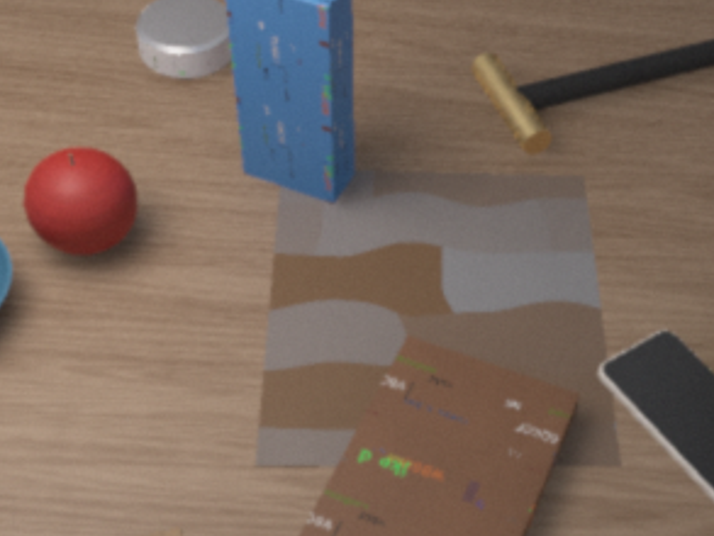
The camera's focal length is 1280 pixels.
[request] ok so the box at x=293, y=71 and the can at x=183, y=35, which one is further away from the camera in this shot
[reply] The can
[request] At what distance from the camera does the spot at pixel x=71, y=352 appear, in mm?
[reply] 960 mm
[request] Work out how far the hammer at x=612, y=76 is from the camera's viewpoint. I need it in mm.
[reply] 1132 mm
